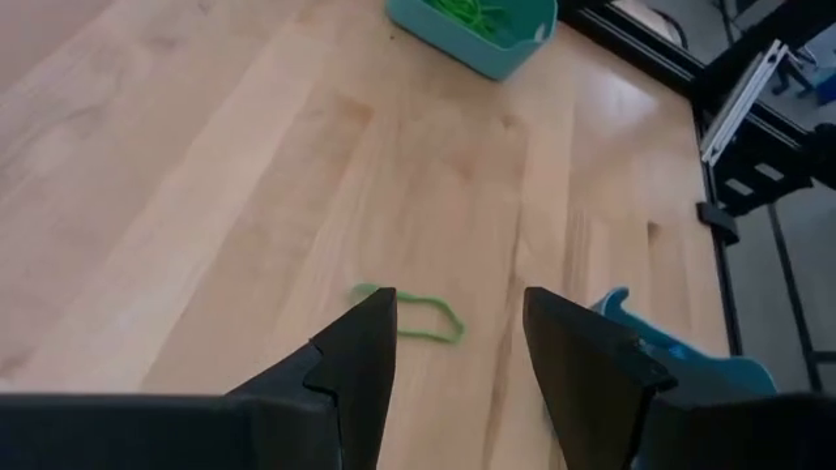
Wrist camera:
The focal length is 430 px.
Relative to my fingers, the teal basket located at (494, 58) is on my right.
In the gripper's forward direction, the gap from the tips to the teal basket located at (494, 58) measures 31.9 cm.
To face the teal basket located at (494, 58) head-on, the arm should shift in its camera frame up.
